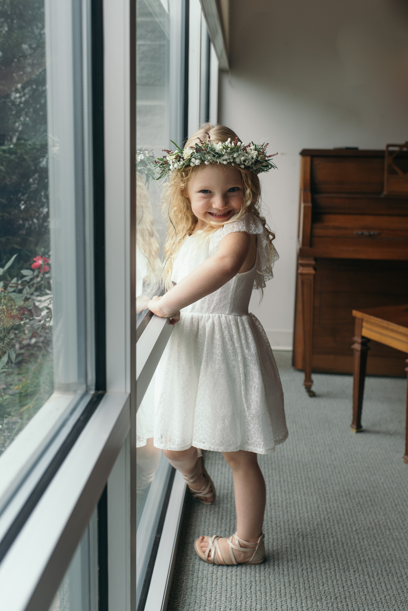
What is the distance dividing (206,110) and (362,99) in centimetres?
99

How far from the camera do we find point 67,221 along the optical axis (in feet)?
2.03

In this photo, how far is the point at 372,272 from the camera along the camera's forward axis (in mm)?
2734

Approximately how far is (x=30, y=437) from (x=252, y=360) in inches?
27.4

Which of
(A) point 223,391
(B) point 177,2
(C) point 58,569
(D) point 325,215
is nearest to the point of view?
(C) point 58,569

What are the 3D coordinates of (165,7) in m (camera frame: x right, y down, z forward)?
(-0.11, -0.84, 1.38)

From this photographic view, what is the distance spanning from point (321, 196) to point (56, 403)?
2.25 meters

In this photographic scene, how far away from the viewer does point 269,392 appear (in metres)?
1.22

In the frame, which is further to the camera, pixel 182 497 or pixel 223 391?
pixel 182 497

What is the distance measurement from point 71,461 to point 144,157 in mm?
717

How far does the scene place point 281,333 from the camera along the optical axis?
322cm

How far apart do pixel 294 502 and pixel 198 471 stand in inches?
14.4

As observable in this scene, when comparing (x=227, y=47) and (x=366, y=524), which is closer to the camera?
(x=366, y=524)

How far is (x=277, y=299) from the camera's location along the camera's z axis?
3.19 m

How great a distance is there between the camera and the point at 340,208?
259cm

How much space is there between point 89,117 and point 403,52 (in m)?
2.86

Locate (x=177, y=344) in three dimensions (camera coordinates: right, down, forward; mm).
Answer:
(-63, 93, 1170)

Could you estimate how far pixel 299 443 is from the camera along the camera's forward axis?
79.8 inches

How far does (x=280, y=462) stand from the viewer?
189 cm

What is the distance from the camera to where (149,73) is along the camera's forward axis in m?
1.16

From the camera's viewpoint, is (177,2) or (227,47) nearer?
(177,2)

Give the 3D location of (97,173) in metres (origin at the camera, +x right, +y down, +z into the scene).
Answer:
(-0.14, -0.18, 0.67)

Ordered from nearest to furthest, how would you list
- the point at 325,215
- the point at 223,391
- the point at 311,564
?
the point at 223,391 → the point at 311,564 → the point at 325,215
